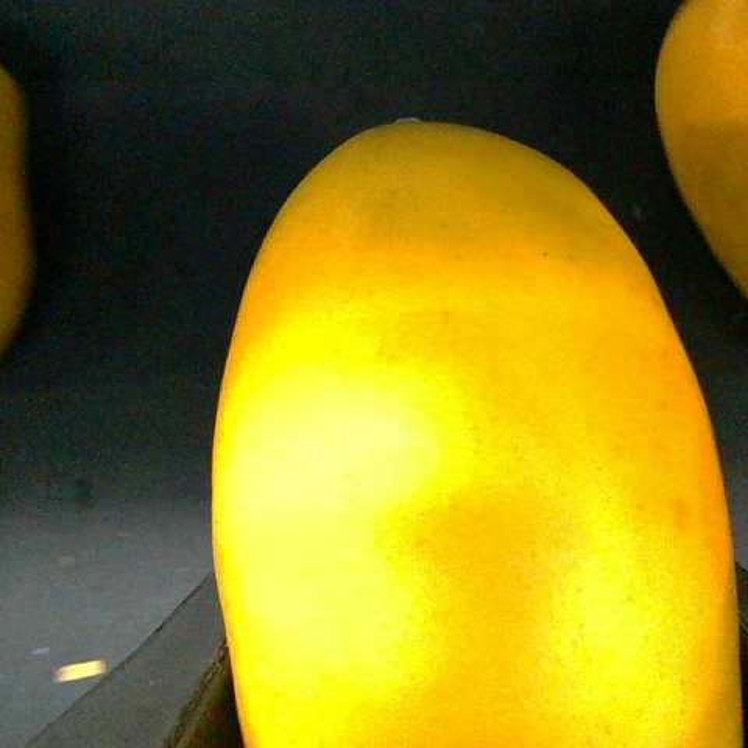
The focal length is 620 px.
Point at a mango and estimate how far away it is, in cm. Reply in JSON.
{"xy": [471, 438], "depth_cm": 6.0}
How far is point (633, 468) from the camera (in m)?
0.063
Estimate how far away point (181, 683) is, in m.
0.069
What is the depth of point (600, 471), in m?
0.061
